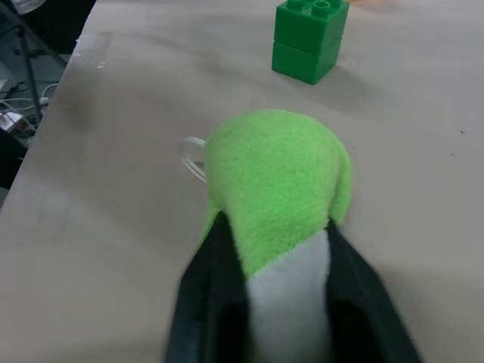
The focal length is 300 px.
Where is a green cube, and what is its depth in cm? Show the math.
Location: (310, 26)
Edge pixels: (275, 27), (343, 27)
Apparent size = 343 − 275 = 68 px
True size ≈ 3.9 cm
Distance = focal length × true size ÷ apparent size = 300 × 3.9 ÷ 68 = 17.2 cm
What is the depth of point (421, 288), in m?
0.097
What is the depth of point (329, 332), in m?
0.061
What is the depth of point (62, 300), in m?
0.098
